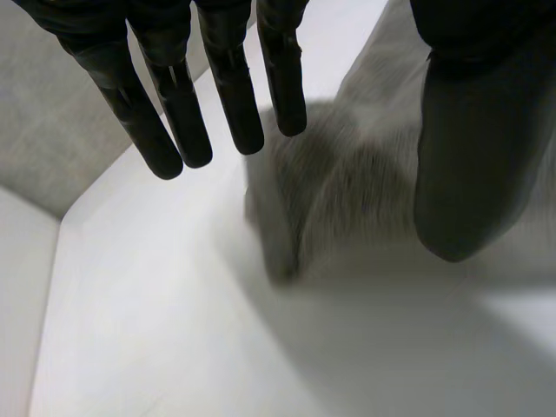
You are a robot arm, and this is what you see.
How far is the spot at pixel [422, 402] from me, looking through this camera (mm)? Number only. 145
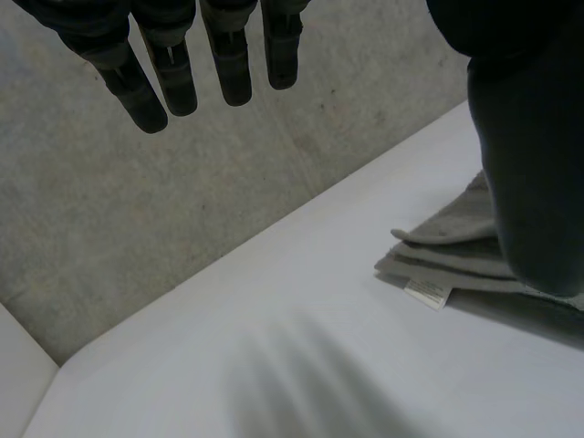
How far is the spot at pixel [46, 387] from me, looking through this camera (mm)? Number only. 542
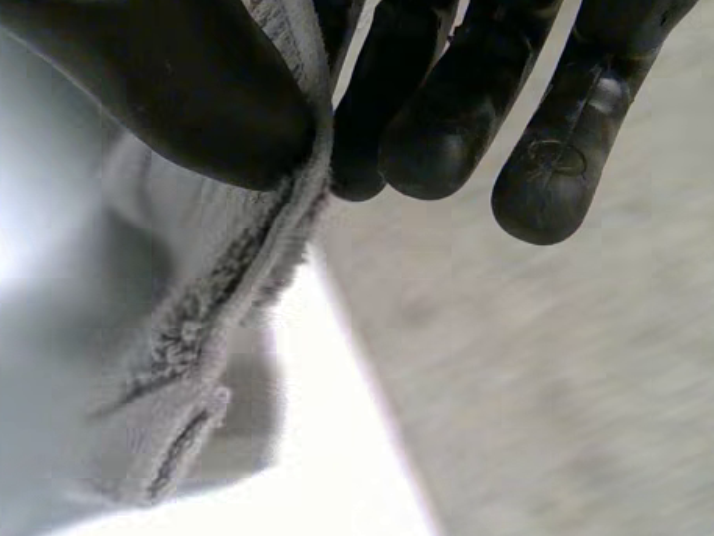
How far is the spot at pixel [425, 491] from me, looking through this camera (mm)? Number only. 596
